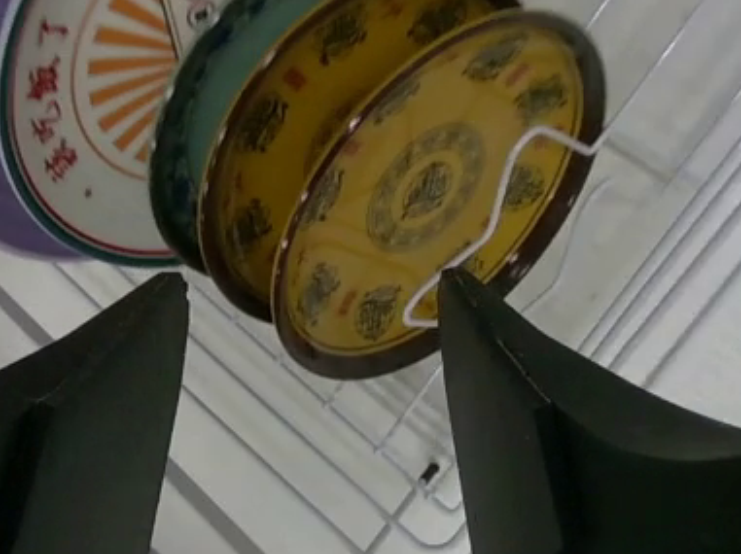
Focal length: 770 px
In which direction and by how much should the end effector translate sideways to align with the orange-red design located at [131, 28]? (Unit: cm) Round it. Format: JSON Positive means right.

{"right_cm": -6}

